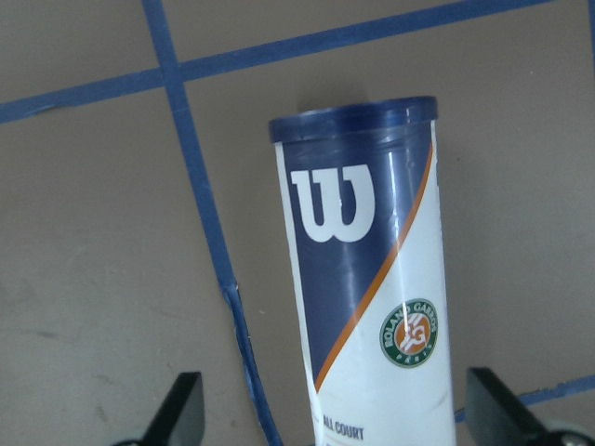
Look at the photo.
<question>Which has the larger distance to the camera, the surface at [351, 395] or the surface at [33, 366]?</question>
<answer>surface at [33, 366]</answer>
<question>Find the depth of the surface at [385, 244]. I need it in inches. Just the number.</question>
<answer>6.9</answer>
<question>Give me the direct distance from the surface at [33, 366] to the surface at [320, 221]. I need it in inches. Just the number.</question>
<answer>7.8</answer>
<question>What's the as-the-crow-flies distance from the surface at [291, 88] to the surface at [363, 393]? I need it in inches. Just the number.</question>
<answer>6.2</answer>
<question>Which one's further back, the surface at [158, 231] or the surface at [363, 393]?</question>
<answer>surface at [158, 231]</answer>
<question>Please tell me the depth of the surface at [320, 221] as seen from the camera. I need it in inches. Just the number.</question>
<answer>7.1</answer>
